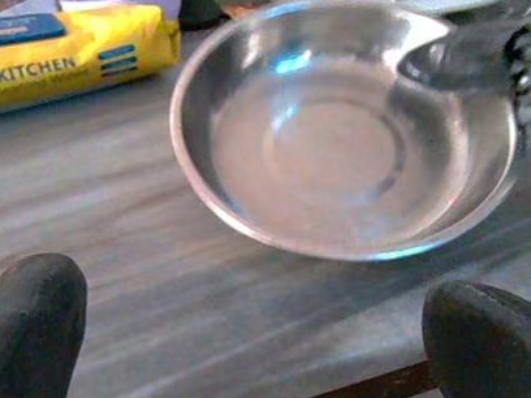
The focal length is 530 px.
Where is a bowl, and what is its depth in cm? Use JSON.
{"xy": [327, 155], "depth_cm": 27.3}
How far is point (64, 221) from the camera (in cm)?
28.7
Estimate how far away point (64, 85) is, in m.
0.434
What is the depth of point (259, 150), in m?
0.275
